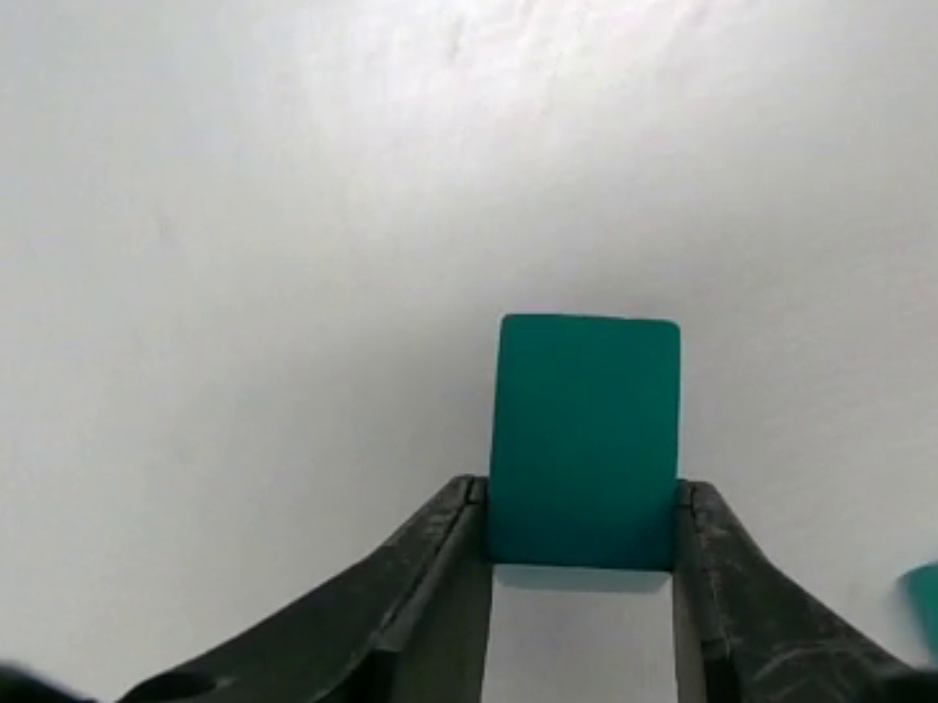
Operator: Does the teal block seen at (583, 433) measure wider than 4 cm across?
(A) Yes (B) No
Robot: B
